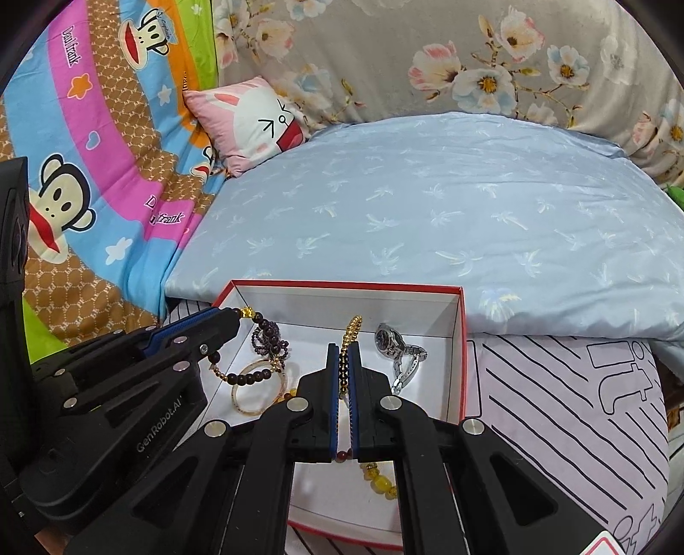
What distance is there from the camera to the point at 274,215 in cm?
41.4

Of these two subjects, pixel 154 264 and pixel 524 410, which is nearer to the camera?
pixel 524 410

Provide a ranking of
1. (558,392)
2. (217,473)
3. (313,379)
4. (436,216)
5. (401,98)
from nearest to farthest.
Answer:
(217,473)
(313,379)
(558,392)
(436,216)
(401,98)

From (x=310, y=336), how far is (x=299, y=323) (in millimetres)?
20

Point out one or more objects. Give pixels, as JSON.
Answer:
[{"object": "gold bead chain", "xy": [352, 331]}, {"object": "cartoon monkey blanket", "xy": [86, 192]}]

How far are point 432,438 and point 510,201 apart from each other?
1.239 feet

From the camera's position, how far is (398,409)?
75 mm

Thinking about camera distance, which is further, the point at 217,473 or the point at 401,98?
the point at 401,98

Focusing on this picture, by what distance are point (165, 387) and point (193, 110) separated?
866 millimetres

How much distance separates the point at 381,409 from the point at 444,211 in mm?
312

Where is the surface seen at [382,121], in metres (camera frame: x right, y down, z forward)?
(0.130, -0.560, 0.760)

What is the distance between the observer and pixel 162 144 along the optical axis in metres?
0.49

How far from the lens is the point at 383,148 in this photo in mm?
587

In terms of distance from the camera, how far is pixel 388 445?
65 millimetres

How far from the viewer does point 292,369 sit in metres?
0.24

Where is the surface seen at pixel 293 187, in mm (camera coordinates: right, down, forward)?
(-101, -199, 495)

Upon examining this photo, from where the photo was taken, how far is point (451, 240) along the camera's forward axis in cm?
28.0

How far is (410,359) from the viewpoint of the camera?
22.0cm
